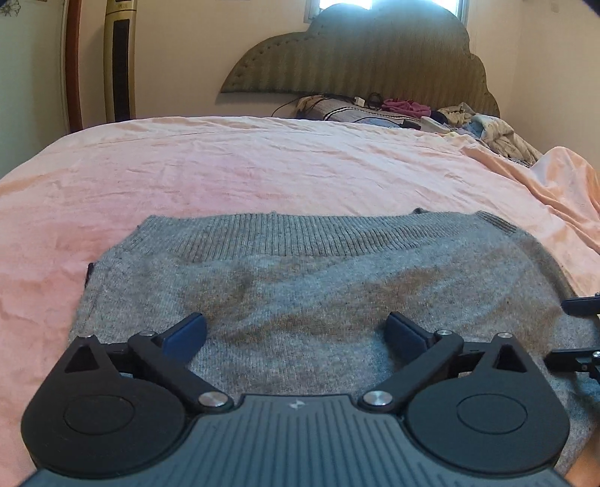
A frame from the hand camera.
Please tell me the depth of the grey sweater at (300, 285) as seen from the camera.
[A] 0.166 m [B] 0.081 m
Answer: A
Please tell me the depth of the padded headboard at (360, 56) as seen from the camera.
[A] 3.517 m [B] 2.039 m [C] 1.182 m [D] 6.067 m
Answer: C
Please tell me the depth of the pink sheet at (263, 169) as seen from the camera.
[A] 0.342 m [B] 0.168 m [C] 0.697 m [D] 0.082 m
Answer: A
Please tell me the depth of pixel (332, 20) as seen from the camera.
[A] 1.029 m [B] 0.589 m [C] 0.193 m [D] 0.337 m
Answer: A
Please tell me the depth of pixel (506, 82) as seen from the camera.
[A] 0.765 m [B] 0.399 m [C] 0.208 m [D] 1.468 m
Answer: D
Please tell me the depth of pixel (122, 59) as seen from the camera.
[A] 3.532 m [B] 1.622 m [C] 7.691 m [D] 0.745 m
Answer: D
